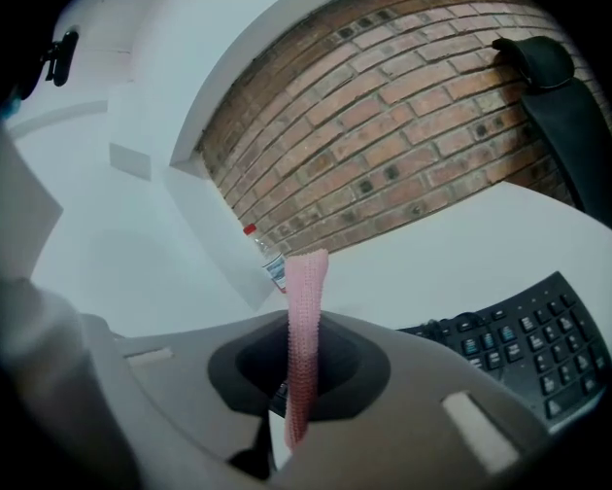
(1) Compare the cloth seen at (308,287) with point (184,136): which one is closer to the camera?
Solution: The cloth seen at (308,287)
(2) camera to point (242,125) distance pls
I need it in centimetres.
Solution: ~40.4 centimetres
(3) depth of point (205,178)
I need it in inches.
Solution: ~21.9 inches
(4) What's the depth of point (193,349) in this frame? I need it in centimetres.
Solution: ~4.1 centimetres
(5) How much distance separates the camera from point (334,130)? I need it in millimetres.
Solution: ~327 millimetres
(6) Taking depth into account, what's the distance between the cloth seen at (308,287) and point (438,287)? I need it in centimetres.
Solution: ~21.6 centimetres
